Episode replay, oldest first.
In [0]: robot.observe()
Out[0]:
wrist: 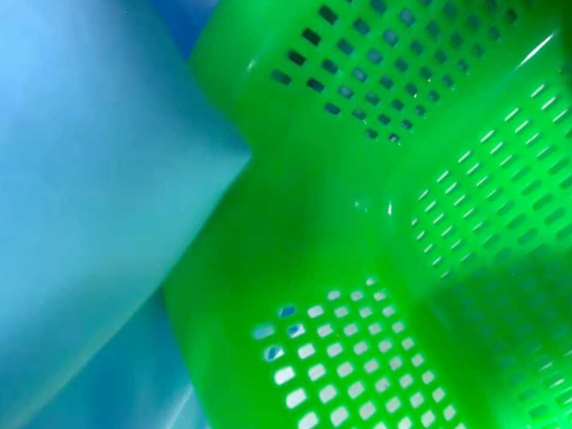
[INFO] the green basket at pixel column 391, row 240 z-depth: 195 mm
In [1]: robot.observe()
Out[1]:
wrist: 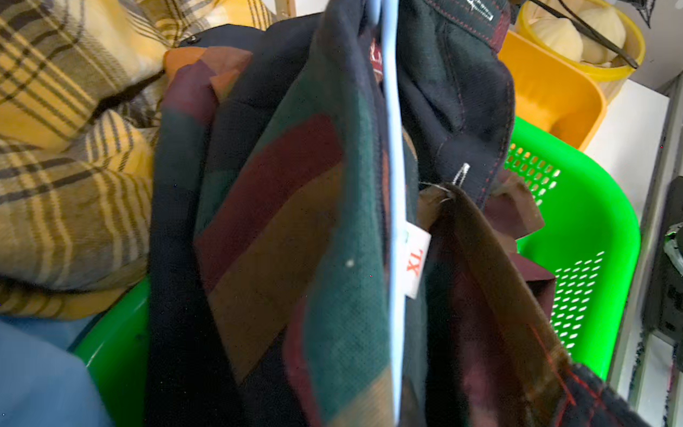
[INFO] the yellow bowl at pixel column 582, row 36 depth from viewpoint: 437 mm
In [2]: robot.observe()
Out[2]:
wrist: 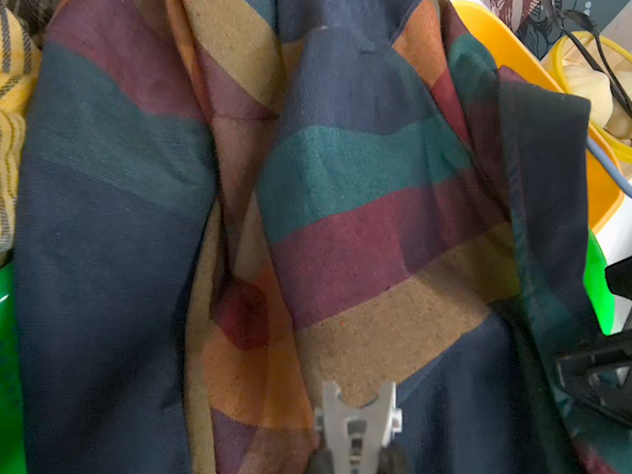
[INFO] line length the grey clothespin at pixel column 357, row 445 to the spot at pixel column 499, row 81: 178 mm
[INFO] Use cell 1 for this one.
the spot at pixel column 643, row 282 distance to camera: 345 mm
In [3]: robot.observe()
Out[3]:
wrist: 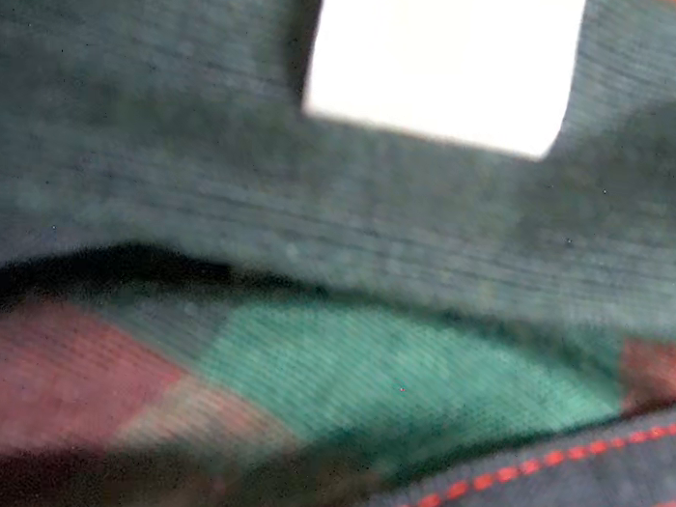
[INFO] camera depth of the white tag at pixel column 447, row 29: 57 mm
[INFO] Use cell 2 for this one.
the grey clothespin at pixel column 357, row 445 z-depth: 92 mm
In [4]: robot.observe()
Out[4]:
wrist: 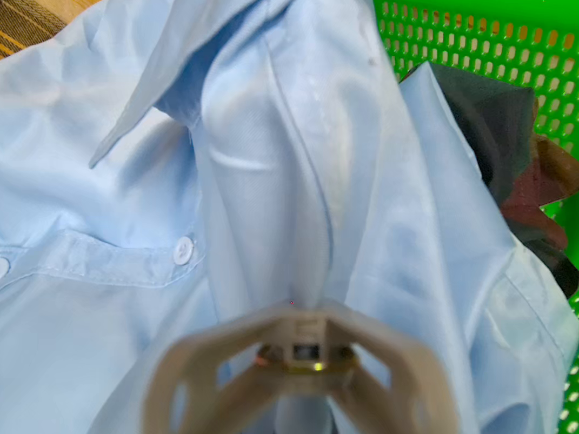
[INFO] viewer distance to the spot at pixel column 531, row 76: 203 mm
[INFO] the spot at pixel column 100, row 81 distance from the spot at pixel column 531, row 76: 240 mm
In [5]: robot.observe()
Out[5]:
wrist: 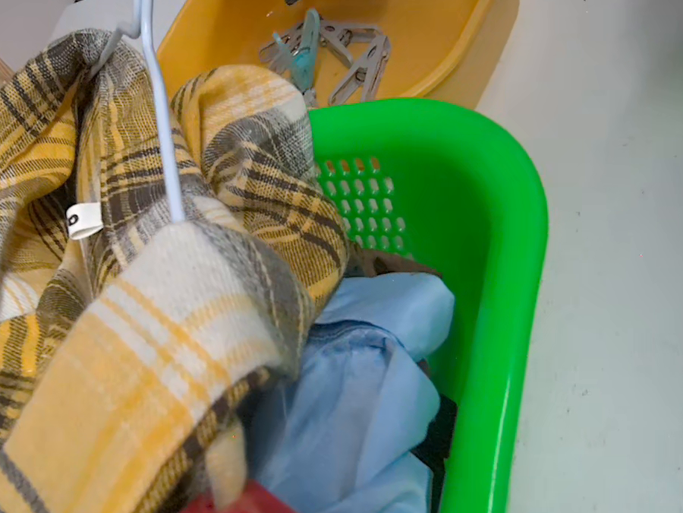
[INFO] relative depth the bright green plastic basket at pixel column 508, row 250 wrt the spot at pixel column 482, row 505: 39 mm
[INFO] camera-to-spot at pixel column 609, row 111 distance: 309 mm
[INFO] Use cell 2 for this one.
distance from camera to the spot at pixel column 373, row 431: 92 mm
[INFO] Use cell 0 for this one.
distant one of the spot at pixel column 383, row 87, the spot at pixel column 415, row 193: the spot at pixel column 415, row 193
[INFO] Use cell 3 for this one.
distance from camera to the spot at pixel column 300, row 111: 62 mm
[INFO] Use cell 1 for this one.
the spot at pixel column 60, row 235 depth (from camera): 165 mm
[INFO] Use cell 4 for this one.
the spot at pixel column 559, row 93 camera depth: 199 mm
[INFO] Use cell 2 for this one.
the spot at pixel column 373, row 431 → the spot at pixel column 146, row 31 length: 214 mm
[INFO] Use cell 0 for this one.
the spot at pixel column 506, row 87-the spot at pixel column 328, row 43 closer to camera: the spot at pixel column 328, row 43
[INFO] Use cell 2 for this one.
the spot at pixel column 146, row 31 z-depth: 224 mm
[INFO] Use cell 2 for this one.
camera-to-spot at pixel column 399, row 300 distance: 187 mm
